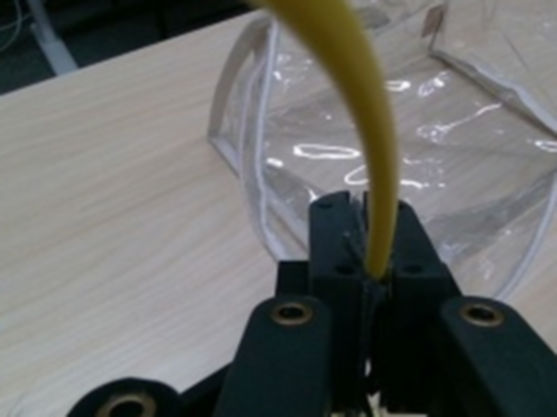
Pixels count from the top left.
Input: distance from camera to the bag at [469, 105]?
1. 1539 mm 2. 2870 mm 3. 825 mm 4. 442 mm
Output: 4
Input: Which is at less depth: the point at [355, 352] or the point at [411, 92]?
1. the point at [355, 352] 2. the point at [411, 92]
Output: 1
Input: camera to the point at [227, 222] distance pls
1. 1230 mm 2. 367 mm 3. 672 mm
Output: 2
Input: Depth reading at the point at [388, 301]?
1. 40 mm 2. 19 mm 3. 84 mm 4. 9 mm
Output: 3
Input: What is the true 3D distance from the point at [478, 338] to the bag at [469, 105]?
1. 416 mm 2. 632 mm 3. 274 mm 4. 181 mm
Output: 1
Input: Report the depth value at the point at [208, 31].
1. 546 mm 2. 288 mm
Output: 1
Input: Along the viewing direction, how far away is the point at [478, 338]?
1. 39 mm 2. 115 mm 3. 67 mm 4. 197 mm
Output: 3
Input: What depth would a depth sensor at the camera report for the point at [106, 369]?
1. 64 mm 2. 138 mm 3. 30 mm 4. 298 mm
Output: 4
